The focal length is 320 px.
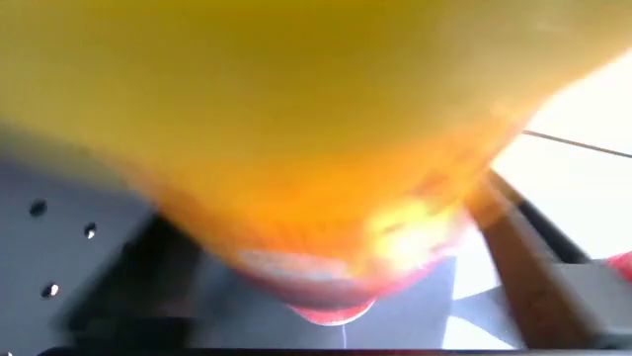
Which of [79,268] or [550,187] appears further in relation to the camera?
[550,187]

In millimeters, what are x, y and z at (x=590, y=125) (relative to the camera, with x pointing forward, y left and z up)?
(244, -209, 43)

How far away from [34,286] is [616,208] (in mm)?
314

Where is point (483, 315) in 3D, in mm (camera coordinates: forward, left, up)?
(184, -96, -76)

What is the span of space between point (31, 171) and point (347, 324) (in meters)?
0.159

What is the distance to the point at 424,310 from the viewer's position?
18.6 centimetres

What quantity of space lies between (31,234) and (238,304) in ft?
0.357

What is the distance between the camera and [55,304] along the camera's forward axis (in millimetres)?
117

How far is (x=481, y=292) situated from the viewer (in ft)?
0.624

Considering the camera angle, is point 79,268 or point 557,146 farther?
point 557,146

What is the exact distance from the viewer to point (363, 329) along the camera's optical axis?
0.181 meters

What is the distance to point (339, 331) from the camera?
181 mm

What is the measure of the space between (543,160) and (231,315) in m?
0.235

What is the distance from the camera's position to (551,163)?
0.752 feet

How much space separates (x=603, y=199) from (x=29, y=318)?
0.312 meters

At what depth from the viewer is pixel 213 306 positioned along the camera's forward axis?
0.185 meters

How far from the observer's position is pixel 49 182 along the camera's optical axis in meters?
0.107

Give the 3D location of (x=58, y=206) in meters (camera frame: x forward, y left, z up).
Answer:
(0.111, 0.088, -0.008)

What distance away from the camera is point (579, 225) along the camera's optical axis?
208 mm

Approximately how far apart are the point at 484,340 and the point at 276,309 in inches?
4.61
